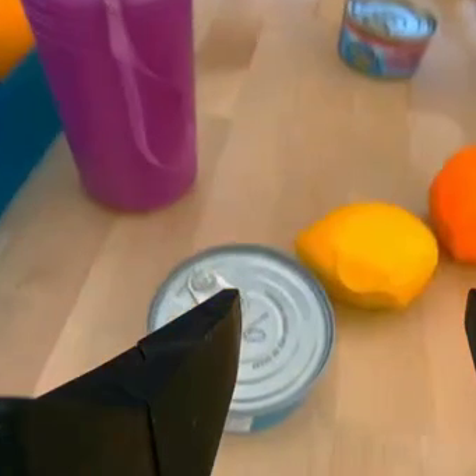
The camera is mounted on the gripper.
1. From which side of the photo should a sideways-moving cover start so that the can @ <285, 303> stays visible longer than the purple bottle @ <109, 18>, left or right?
left
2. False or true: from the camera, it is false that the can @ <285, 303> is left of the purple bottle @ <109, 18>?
true
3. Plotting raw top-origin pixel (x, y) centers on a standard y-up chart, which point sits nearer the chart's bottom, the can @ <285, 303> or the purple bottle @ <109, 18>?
the purple bottle
